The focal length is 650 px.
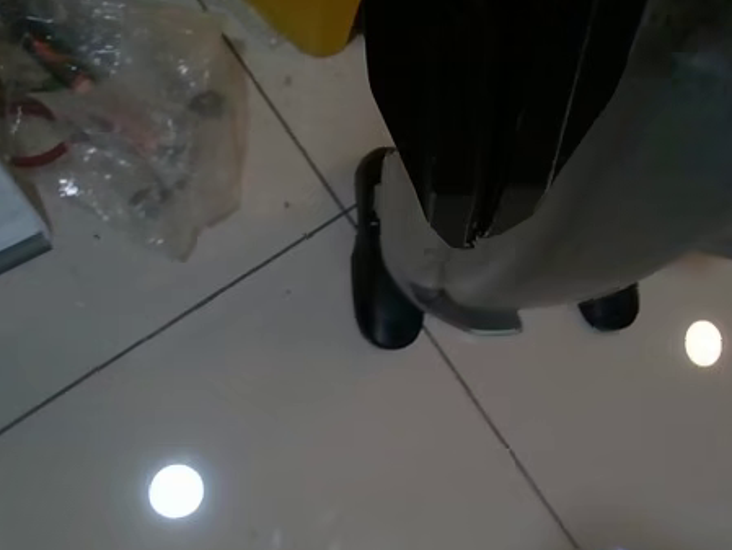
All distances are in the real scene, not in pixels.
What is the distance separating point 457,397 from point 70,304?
365 mm

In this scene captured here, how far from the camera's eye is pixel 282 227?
631 mm

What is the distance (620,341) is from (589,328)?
0.037 meters

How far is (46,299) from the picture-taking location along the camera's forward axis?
585 mm

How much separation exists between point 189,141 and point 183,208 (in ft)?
0.198

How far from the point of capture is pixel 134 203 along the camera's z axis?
600mm

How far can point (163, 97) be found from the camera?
577 millimetres

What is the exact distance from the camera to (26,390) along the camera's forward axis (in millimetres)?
572

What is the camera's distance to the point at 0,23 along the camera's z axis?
1.857 feet

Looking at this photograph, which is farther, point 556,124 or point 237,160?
point 237,160

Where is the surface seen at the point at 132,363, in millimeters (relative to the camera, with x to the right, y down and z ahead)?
(-207, 79, 586)

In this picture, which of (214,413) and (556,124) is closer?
(556,124)

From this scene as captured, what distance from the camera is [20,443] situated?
1.852 feet

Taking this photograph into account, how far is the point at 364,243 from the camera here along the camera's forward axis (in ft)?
1.944

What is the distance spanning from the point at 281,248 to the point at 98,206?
0.538ft

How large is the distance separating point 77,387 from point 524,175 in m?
0.575

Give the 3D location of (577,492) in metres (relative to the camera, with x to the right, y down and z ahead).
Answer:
(0.214, 0.219, 0.626)

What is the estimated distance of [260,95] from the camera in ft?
2.135

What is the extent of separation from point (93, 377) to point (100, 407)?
0.087 feet

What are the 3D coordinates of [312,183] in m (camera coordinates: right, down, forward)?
(-0.051, -0.088, 0.644)

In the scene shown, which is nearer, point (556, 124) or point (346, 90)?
point (556, 124)
